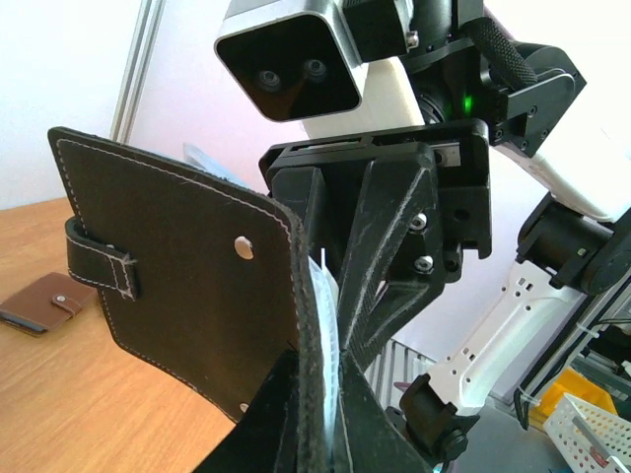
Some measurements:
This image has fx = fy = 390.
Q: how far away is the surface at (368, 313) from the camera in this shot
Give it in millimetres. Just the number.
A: 119
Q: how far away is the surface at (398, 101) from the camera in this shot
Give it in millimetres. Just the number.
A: 150
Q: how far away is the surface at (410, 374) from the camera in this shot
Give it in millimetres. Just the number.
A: 749
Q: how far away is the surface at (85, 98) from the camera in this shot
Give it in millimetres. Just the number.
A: 728
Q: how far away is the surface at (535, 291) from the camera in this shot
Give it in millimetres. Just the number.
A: 419
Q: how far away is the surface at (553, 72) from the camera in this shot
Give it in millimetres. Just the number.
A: 228
